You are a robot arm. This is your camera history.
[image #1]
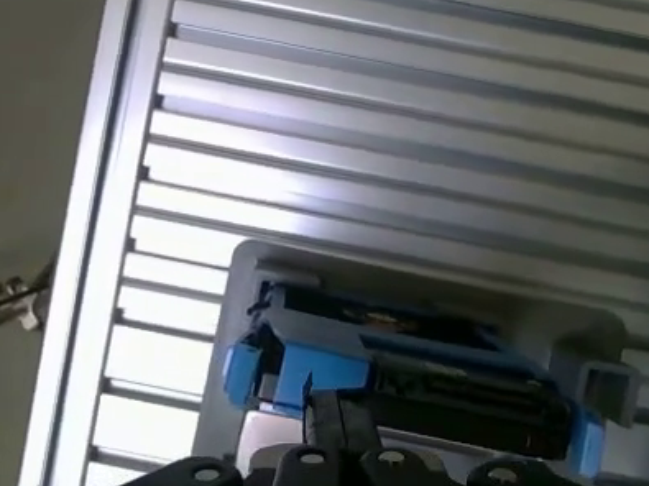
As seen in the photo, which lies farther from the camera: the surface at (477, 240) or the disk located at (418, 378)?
The surface at (477, 240)
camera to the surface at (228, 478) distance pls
About 10.1 cm
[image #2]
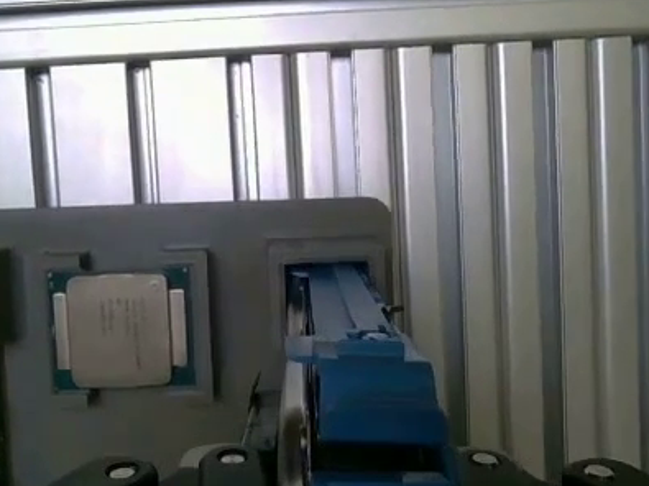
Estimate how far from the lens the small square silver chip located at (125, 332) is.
About 23.3 cm
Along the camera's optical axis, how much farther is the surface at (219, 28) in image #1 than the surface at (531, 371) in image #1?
About 11.4 cm
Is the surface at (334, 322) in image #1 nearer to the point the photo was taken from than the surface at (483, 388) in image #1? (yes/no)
No
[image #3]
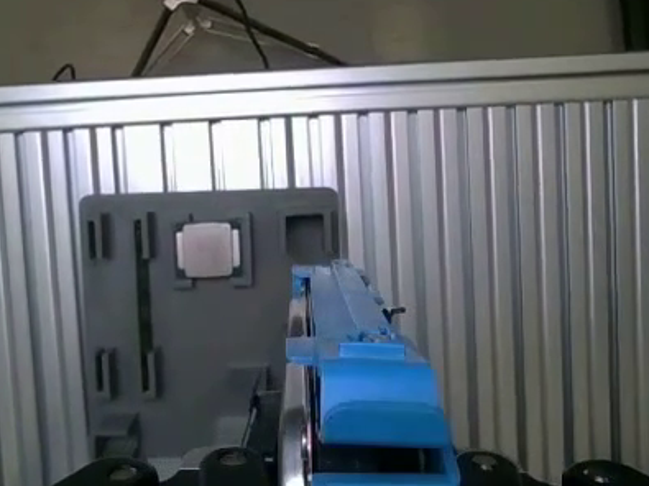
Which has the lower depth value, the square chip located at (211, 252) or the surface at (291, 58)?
The square chip located at (211, 252)
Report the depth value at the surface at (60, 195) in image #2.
About 24.8 cm
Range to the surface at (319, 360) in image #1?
About 19.7 cm
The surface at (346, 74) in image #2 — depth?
About 25.3 cm
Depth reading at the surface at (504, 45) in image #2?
About 25.6 cm
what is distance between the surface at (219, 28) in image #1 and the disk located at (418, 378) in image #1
About 22.9 cm
